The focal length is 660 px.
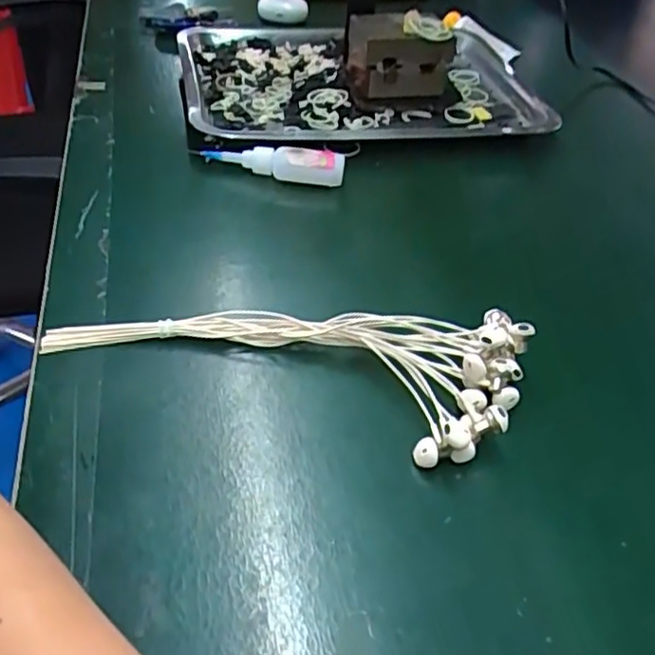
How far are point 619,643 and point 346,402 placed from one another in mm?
181

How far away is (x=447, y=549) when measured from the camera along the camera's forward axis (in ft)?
1.068

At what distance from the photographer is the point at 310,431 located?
0.369 metres

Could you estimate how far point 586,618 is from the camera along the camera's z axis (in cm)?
30.1

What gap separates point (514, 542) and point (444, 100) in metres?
0.462

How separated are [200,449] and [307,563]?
0.084 m

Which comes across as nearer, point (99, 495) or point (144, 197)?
point (99, 495)

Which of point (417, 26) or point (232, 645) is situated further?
point (417, 26)

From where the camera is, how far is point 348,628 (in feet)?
0.950

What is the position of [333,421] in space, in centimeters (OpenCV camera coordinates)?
(0.4, 5.4, 37.9)

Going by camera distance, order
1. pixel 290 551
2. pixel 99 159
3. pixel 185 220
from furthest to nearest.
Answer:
1. pixel 185 220
2. pixel 99 159
3. pixel 290 551

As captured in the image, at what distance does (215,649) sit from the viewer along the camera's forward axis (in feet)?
0.917

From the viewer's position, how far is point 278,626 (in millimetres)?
288

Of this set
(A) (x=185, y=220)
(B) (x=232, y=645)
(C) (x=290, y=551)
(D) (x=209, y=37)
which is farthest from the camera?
(D) (x=209, y=37)

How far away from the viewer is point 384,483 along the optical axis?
347 mm

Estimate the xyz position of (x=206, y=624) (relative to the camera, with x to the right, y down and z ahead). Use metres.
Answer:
(-0.052, 0.127, 0.285)

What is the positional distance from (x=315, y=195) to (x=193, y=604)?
36.4cm

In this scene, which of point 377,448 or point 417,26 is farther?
point 417,26

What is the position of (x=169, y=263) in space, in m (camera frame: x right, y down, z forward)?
(-0.160, -0.065, 0.671)

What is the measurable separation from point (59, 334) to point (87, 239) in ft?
0.341

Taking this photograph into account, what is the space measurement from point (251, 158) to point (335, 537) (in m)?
0.346

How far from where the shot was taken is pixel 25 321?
1.277 metres

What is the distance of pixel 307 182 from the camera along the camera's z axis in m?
0.552
